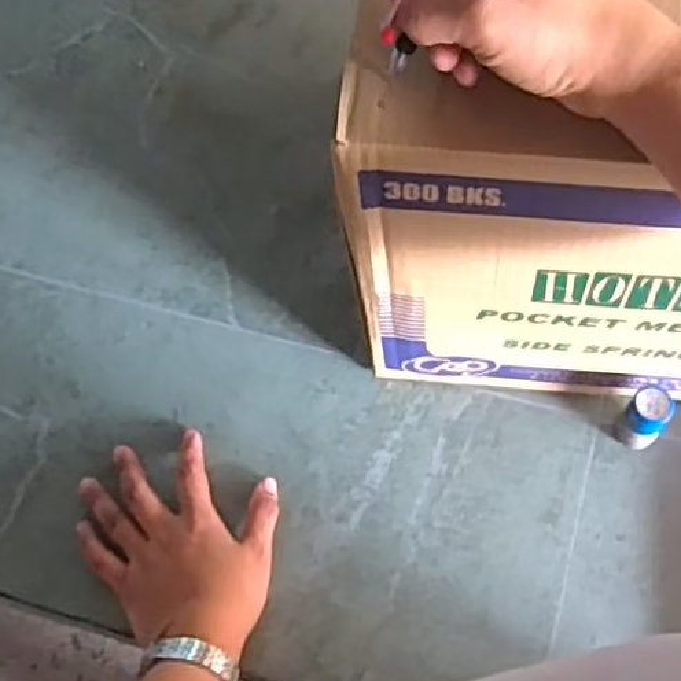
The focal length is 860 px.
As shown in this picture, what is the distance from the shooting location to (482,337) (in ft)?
1.791

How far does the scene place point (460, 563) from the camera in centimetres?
59.3

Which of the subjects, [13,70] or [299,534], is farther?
[13,70]

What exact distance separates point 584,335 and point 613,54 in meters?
0.246

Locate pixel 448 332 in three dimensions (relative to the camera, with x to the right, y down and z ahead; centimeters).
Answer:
(7.1, -0.6, 54.9)

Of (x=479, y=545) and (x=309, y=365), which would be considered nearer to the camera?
(x=479, y=545)

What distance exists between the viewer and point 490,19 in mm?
316

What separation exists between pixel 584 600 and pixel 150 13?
0.637 metres

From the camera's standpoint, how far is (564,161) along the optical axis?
1.235 feet

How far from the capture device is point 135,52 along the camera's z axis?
2.593 feet

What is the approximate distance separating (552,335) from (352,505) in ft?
0.630

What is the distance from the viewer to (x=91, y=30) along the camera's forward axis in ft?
2.637

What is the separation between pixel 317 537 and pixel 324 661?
8.0 centimetres

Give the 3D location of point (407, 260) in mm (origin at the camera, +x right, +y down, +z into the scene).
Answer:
(38, -45, 468)

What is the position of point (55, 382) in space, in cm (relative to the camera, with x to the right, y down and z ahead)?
(-21.3, 3.0, 67.3)

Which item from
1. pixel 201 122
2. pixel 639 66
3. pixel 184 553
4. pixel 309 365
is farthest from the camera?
pixel 201 122

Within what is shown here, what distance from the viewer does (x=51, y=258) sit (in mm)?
717

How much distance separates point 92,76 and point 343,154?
48.2cm

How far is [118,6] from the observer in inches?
31.94

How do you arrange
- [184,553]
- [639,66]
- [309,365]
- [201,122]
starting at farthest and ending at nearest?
[201,122] > [309,365] > [184,553] > [639,66]

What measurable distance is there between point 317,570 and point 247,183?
1.078 ft

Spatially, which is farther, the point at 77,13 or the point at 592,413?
the point at 77,13

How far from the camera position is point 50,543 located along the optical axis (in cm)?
62.8
